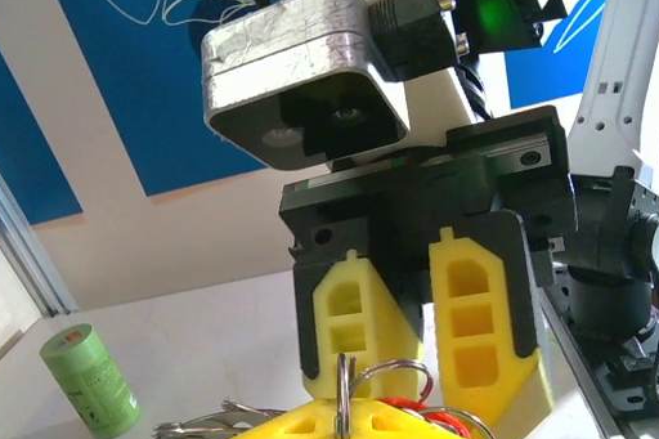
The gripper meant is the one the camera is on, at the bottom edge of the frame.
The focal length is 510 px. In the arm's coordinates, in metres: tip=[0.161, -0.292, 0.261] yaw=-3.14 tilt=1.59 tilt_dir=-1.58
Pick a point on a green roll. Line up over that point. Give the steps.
Green roll: at (76, 357)
Going straight down, the gripper lands at: (345, 428)
Offset right in the picture: about -0.289 m
Offset up in the picture: about 0.294 m
Picture right, in the arm's axes = (cos(yaw), sin(yaw)) = (cos(-3.14), sin(-3.14)) = (-1.000, -0.002)
Picture up, in the arm's axes = (-sin(yaw), cos(yaw)) = (0.002, -1.000)
Move = offset right * picture right + offset up * picture up = -0.289 * (-1.000, -0.002) + 0.294 * (0.002, -1.000) = (0.290, -0.293) m
New position = tip + move = (0.161, -0.292) + (0.290, -0.293) = (0.451, -0.585) m
Length of the move = sqrt(0.290^2 + (-0.293)^2) = 0.412 m
Lined up to begin with (within 0.02 m)? 0.412 >= 0.02, so no
